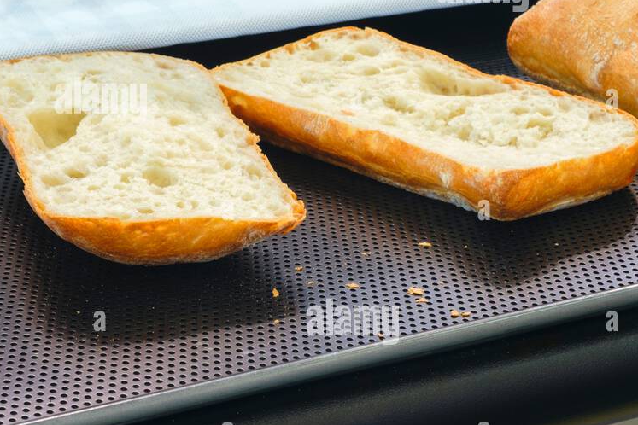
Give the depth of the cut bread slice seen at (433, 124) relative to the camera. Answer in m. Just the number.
1.048

